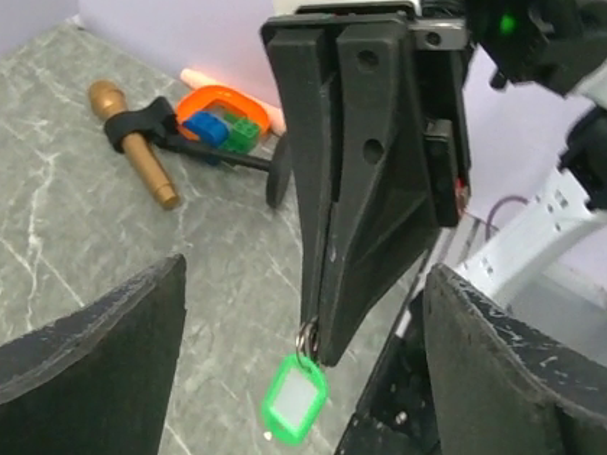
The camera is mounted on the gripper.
**Question:** Give the depth of the point at (560,267) relative to the camera. Use a full sentence.
**Answer:** As far as I can tell, the point at (560,267) is 0.935 meters from the camera.

**Question:** Quick one: the point at (295,49) nearer the lens than the point at (125,178)?
**Answer:** yep

**Question:** Tell me the distance from the viewpoint to the point at (403,262). Use a full sentence.
**Answer:** Measured from the camera, the point at (403,262) is 0.262 meters away.

**Question:** Can you tell how far the point at (44,59) is from the camera? Use a full sentence.
**Answer:** The distance from the camera to the point at (44,59) is 0.964 meters.

**Question:** What distance is the point at (13,364) from the camera at? Use a full sentence.
**Answer:** Measured from the camera, the point at (13,364) is 0.086 meters away.

**Question:** I'd like to know the distance between the point at (125,178) and the point at (295,49). Use a full sentence.
**Answer:** Taking depth into account, the point at (125,178) and the point at (295,49) are 0.676 meters apart.

